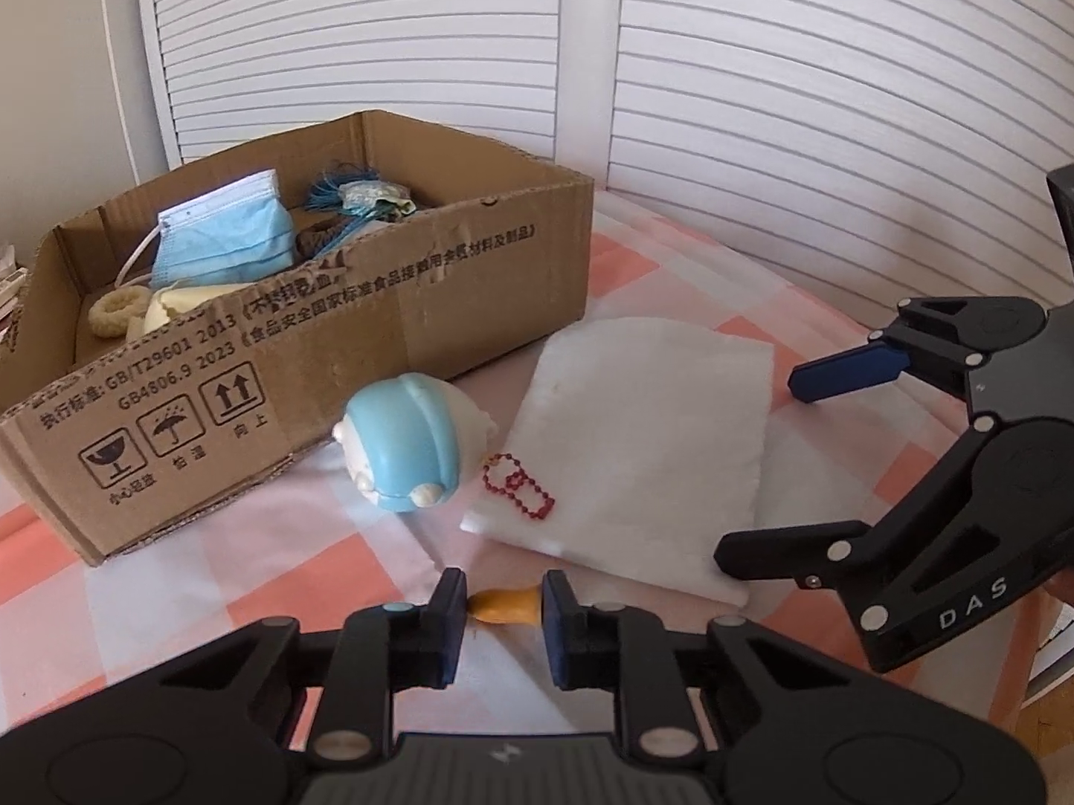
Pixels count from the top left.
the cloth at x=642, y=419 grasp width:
9.7cm
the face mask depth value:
26.1cm
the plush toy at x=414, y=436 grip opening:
4.6cm
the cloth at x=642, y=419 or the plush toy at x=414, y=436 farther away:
the cloth
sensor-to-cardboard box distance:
15.1cm
